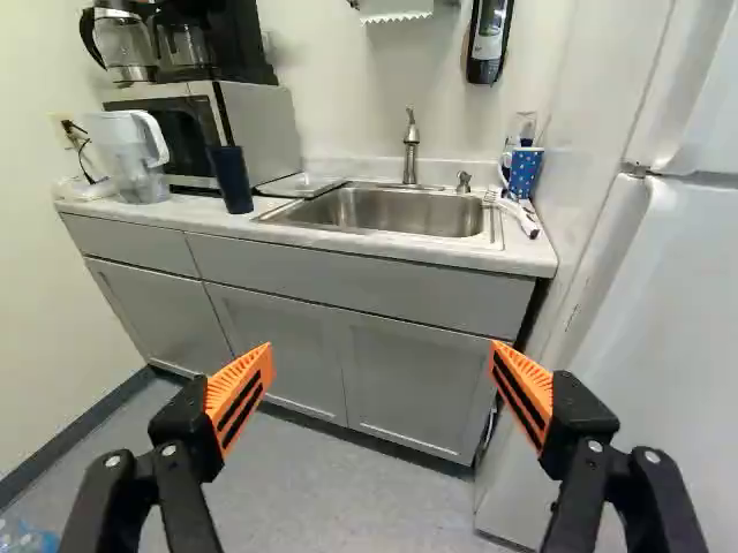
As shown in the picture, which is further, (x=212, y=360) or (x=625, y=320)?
(x=212, y=360)

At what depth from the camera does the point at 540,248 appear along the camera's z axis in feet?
1.849

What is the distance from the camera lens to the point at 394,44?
0.931 meters

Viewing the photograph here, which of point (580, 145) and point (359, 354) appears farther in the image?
point (359, 354)

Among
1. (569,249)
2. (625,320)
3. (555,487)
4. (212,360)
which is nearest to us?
(625,320)

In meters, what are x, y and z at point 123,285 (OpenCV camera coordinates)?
(-0.995, -0.015, 1.054)

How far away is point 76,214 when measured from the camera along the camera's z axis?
92.5cm

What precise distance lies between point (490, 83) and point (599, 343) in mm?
832

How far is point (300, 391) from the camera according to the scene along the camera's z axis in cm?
104.8

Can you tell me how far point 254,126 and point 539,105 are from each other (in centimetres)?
93.3

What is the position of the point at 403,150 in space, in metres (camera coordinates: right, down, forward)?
(0.090, -0.550, 1.091)

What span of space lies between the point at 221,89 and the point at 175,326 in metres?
0.870

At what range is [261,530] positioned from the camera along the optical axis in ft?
2.804

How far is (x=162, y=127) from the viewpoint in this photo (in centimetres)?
87.8

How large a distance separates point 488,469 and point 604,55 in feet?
3.312

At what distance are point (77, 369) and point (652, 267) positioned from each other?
1.787m

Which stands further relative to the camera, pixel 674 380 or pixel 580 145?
pixel 580 145

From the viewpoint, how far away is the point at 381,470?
0.999m

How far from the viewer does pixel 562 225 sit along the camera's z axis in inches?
21.33

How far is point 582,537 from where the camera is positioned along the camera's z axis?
0.078m

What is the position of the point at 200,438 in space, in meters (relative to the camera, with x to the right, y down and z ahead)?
(-0.073, 0.061, 0.111)

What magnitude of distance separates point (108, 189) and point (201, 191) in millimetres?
315

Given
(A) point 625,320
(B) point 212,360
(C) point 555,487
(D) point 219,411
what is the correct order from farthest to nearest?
(B) point 212,360
(C) point 555,487
(A) point 625,320
(D) point 219,411
